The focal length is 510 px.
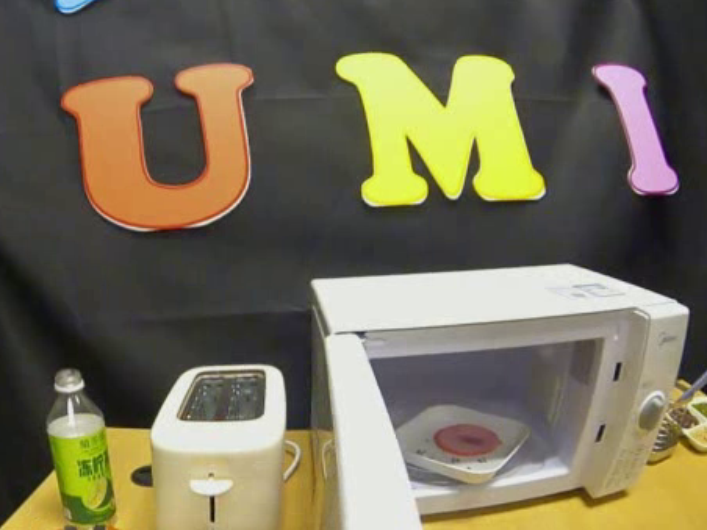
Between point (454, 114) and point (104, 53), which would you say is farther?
point (454, 114)

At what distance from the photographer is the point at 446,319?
1.496ft

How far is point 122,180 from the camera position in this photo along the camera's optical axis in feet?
2.312

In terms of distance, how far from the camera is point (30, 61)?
25.56 inches

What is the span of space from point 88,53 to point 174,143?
237 mm

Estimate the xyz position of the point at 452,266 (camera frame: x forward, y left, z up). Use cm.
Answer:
(85.0, -17.3, 0.0)

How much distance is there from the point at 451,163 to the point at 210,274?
46.2 cm

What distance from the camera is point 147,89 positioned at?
711mm

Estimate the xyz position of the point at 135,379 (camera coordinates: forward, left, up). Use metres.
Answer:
(0.715, 0.338, -0.208)

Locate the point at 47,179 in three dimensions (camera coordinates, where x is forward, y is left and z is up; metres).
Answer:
(0.661, 0.459, 0.165)

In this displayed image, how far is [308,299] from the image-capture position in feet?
2.556

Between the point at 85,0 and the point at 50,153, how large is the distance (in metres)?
0.336

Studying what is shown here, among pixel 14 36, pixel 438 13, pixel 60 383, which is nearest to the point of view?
pixel 60 383

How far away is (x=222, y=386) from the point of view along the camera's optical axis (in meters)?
0.505

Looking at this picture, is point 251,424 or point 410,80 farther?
point 410,80

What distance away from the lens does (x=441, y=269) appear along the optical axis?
848 mm

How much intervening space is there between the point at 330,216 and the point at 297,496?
1.542 feet

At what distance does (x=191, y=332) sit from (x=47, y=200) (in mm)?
331

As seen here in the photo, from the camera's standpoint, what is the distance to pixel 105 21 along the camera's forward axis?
69.1cm

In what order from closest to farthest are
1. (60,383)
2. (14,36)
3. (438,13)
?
(60,383), (14,36), (438,13)

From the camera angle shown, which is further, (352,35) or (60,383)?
(352,35)

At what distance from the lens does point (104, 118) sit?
0.692 m

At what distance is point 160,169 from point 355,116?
33.6cm
